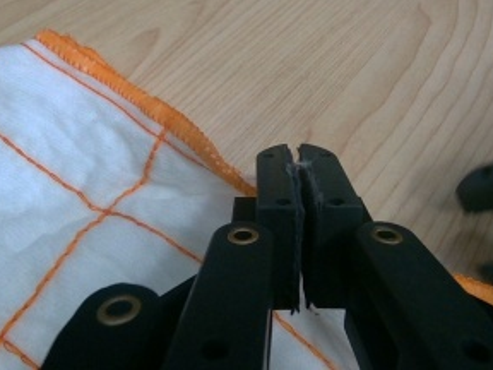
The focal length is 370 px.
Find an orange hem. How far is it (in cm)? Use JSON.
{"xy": [77, 55], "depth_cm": 14.8}
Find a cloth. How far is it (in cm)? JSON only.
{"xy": [67, 187], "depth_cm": 12.5}
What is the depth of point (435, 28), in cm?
22.4
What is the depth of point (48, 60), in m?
0.144
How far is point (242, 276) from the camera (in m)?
0.062
